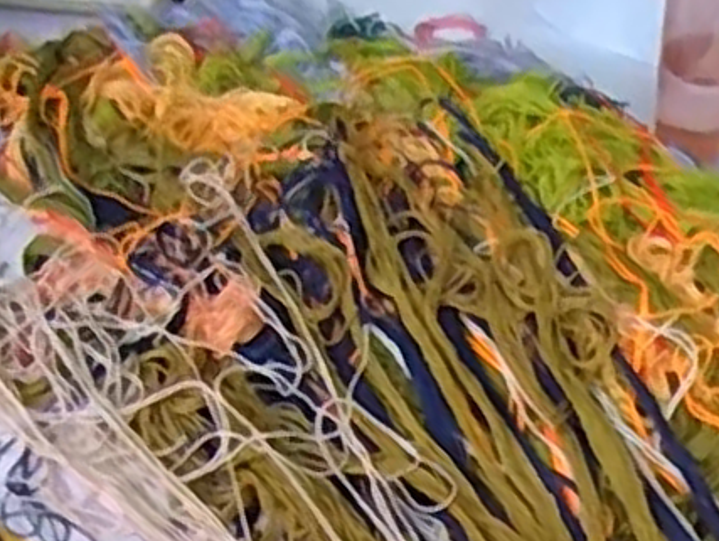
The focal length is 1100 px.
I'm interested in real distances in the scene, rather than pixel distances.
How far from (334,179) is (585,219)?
0.434 feet

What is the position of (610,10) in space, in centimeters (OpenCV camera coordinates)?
(18.3, -18.8, 80.4)

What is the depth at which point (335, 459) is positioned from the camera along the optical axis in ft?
1.647

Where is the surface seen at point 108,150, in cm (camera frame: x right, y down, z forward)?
(-15.3, -7.3, 68.8)

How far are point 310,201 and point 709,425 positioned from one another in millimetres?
237

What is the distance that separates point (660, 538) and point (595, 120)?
0.243m

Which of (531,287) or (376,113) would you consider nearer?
(531,287)

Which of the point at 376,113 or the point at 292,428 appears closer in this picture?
the point at 292,428

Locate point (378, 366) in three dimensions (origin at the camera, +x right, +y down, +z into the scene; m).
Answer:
(0.009, 0.046, 0.526)

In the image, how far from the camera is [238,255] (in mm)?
590

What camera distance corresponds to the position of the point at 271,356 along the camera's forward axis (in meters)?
0.542

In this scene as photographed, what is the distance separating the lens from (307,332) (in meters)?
0.541

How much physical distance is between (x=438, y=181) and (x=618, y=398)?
16.0 cm

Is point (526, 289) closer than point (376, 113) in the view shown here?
Yes

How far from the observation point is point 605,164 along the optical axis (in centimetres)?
56.4

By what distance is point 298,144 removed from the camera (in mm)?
602

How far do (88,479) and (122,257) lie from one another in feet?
0.438

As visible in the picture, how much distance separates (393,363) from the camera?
0.528 metres

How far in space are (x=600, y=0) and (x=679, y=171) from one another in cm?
26.9

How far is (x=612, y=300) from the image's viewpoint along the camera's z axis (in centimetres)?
51.6

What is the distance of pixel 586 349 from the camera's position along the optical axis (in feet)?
1.648
